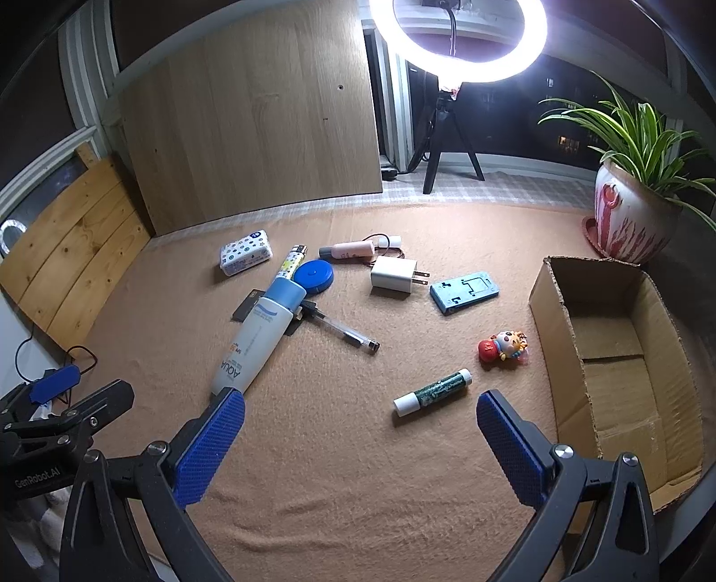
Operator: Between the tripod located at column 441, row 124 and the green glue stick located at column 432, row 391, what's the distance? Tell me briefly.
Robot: approx 42.9cm
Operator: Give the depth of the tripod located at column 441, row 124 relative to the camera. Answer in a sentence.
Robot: I'd say 38.2cm.
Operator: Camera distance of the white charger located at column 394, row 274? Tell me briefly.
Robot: 29.9cm.
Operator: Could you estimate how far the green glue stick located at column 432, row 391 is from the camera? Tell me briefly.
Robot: Estimated at 21.9cm.
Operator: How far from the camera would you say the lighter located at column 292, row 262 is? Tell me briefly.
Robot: Around 35.8cm.
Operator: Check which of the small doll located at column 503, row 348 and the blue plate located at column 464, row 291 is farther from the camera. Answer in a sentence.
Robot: My answer is the blue plate.
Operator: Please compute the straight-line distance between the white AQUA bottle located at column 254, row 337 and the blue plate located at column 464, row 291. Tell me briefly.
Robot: About 22.8cm.
